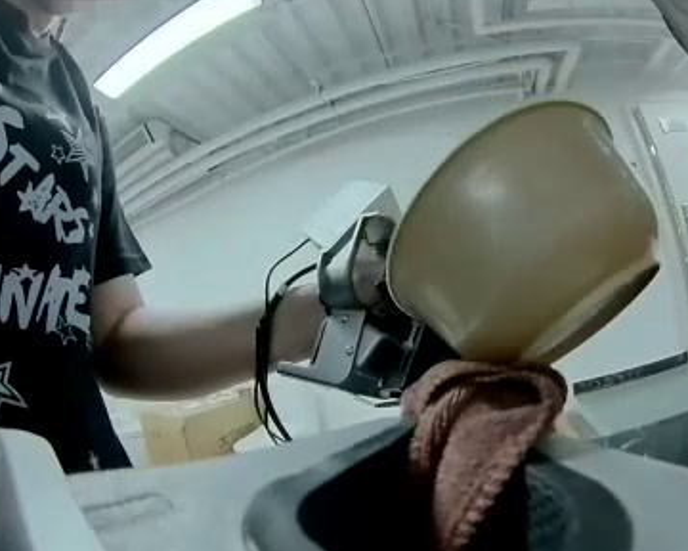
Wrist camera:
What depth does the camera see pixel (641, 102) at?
1.27 meters
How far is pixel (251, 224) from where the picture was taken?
2.64 meters
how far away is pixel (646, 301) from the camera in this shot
1.23 meters
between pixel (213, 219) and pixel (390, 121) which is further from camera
Pixel (213, 219)
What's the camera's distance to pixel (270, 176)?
2.61 meters
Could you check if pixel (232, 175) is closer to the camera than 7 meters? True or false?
True
